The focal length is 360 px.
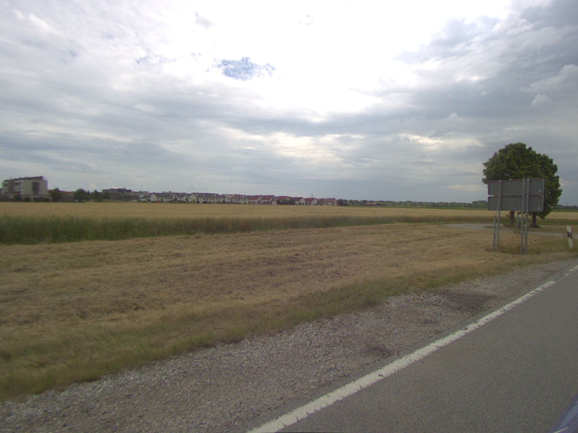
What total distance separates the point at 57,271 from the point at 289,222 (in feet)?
58.4

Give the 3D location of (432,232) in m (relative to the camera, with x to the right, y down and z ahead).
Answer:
(9.63, 1.01, 23.65)

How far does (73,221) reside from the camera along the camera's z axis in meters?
16.1

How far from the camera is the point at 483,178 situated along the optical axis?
121ft

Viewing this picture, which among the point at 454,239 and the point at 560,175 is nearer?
the point at 454,239

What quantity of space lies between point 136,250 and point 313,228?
13.8 m

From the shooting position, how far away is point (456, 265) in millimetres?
10174

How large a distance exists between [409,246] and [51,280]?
1266 cm

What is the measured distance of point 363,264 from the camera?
32.9 ft

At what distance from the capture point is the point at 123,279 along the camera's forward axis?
25.6 ft

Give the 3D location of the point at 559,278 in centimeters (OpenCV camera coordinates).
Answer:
(618, 136, 796)

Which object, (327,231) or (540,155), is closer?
(327,231)

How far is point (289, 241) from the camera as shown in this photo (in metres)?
16.3

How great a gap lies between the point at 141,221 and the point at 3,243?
17.4 ft

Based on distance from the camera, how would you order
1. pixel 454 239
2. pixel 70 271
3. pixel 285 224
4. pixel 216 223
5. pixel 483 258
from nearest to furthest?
pixel 70 271, pixel 483 258, pixel 454 239, pixel 216 223, pixel 285 224

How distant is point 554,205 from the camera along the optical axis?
39960mm

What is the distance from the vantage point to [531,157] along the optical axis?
114 feet

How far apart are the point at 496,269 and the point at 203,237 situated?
1215cm

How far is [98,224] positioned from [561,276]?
1690 cm

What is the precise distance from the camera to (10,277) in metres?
7.83

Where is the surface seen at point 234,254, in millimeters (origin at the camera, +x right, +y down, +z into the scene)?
(-1790, 1215, 11858)

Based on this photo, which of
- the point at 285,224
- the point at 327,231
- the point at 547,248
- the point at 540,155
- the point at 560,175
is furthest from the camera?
the point at 560,175
